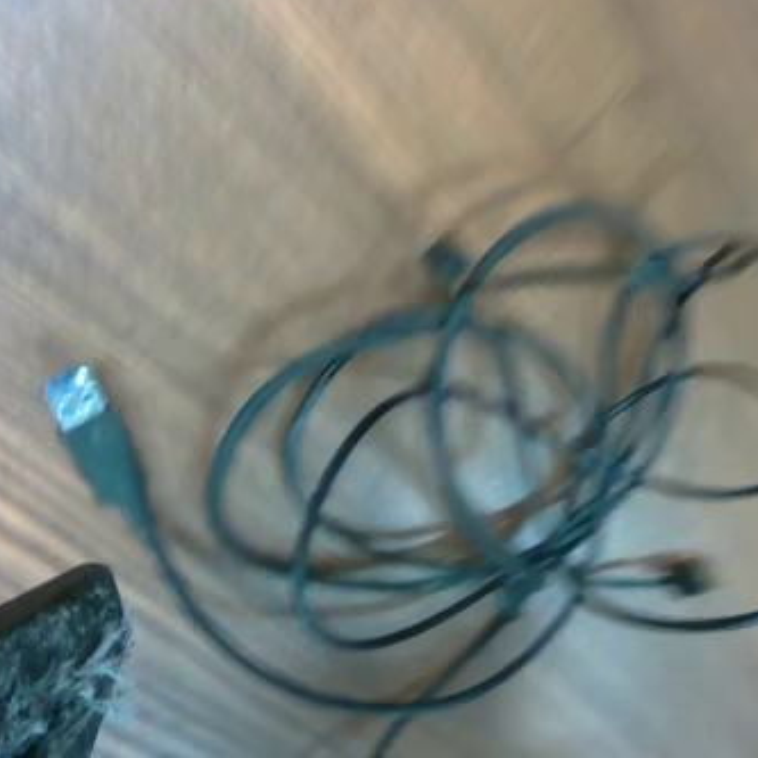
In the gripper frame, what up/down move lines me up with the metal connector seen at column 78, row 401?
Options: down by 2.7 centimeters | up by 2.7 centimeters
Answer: down by 2.7 centimeters
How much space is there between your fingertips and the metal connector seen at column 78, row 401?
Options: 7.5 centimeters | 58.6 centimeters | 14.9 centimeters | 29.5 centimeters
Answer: 14.9 centimeters
